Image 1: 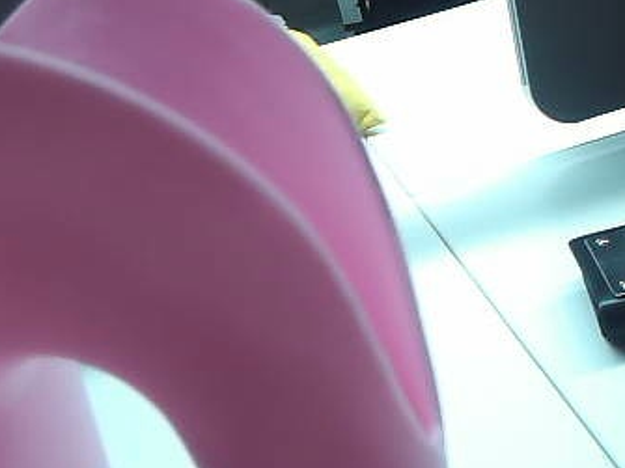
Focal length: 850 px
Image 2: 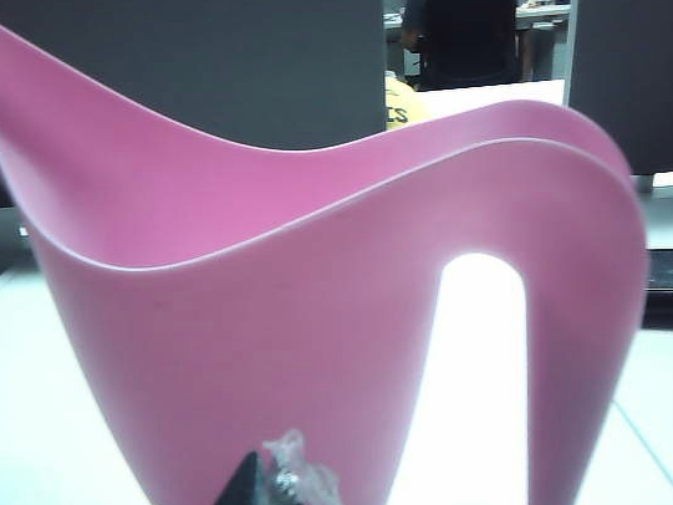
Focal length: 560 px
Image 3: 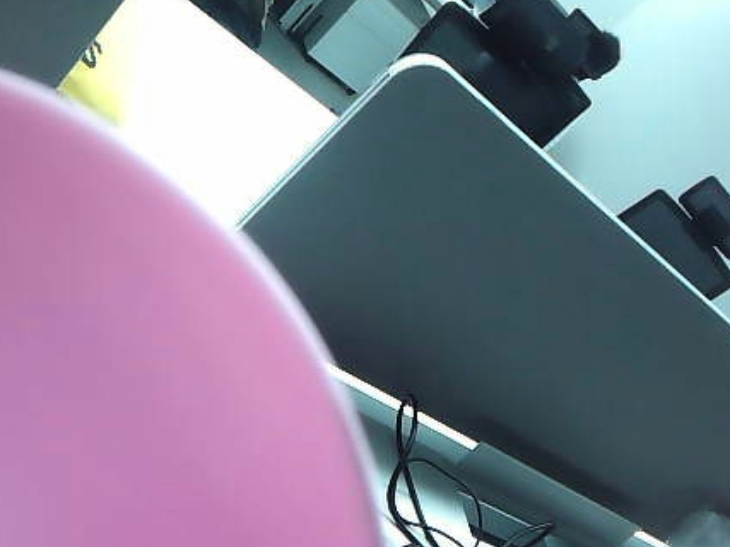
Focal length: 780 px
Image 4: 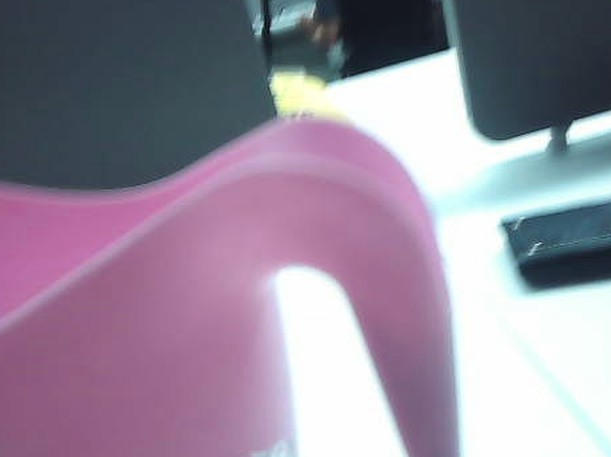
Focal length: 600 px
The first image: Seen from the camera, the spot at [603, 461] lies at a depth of 30.7 cm.
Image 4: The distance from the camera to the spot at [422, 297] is 16.8 cm.
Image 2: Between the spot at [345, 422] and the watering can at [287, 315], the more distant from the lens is the spot at [345, 422].
